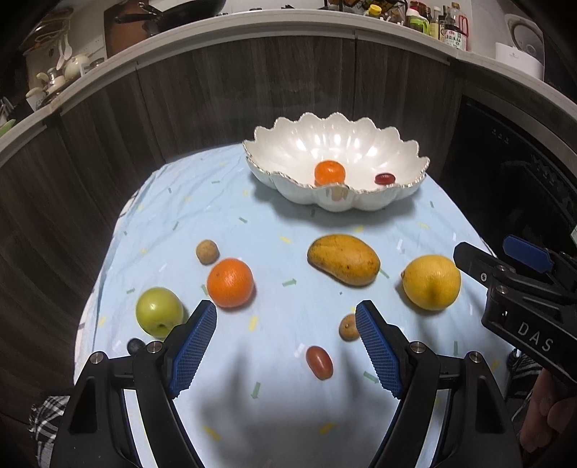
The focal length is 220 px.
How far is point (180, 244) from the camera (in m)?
0.266
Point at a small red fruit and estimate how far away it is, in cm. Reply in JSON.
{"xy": [384, 178], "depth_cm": 31.1}
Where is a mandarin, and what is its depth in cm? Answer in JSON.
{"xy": [329, 172], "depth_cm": 29.4}
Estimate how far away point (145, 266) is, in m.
0.243
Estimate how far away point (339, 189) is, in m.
0.218
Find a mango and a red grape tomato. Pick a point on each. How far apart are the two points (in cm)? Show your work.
Mango: at (343, 259), depth ≈ 20.4 cm
Red grape tomato: at (319, 361), depth ≈ 15.7 cm
Offset in the image plane ≈ 8.4 cm
Depth offset = 20.4 - 15.7 = 4.7 cm
Distance = √(offset in the image plane² + depth offset²) = √(8.4² + 4.7²) = 9.6 cm
